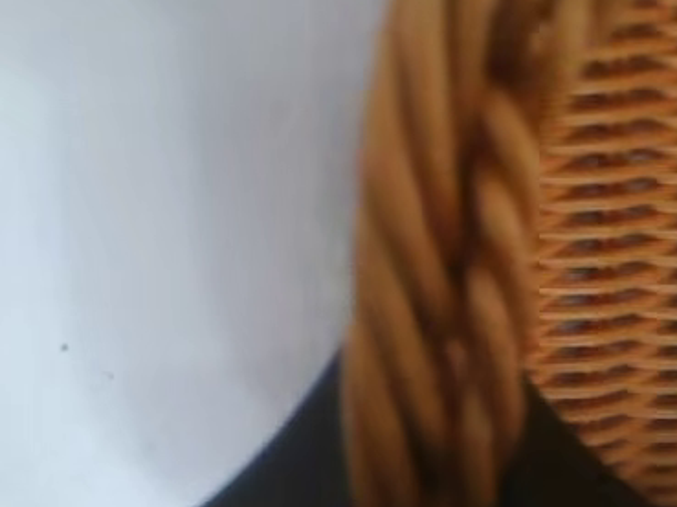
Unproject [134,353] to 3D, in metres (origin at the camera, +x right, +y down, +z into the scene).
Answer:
(-0.035, 0.017, 0.172)

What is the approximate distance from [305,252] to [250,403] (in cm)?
3.1

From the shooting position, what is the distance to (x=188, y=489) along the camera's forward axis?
186mm

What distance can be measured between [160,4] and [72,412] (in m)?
0.073

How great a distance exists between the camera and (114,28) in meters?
0.150

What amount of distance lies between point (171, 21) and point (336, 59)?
0.028 meters

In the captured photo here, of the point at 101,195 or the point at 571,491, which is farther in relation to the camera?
the point at 101,195

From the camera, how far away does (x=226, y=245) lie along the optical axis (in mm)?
169

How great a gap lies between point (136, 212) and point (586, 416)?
3.36 inches

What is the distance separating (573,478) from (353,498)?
0.064 ft

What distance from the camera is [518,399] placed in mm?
100

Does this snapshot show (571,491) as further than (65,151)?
No

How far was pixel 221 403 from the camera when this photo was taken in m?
0.181

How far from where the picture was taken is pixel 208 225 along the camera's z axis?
0.166m

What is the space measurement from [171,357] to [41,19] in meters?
0.062

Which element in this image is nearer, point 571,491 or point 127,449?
point 571,491

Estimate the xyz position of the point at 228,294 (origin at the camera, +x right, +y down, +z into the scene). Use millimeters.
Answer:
(-19, 7, 172)

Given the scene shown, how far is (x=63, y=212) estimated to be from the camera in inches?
6.27

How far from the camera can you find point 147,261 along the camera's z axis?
0.166 metres

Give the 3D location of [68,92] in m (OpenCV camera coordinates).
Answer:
(-0.042, -0.025, 0.152)

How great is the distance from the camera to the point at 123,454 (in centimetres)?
17.9
